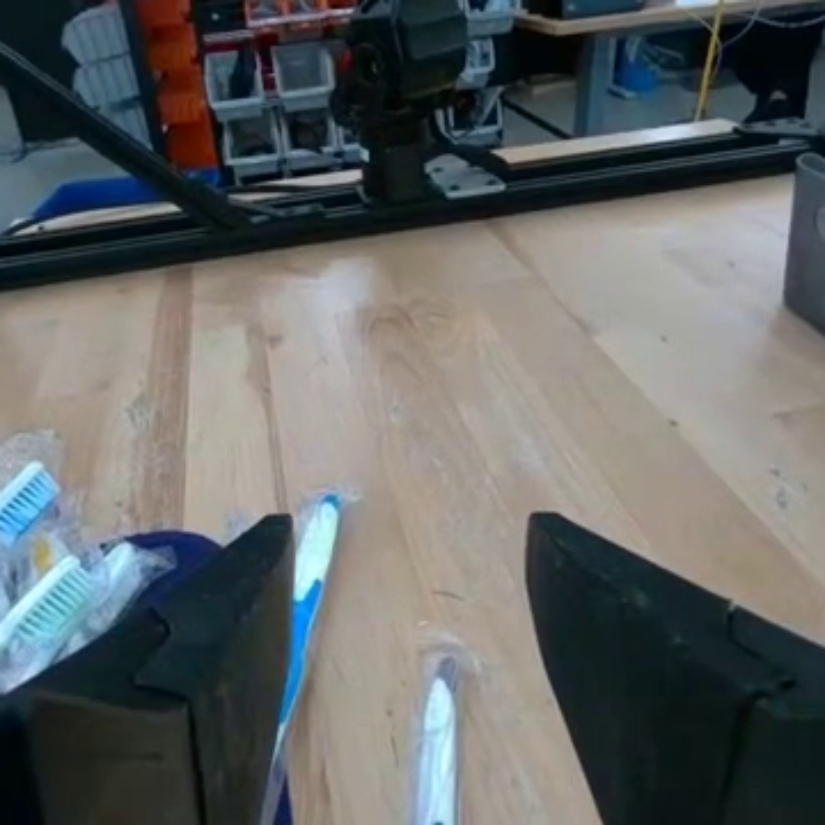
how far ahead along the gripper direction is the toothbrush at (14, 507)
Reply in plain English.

Estimated 14.1 centimetres.

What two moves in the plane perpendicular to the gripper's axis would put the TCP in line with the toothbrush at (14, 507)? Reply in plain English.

Aligning the claw with the toothbrush at (14, 507) in the gripper's own frame takes 12.6 centimetres left and 6.9 centimetres down.

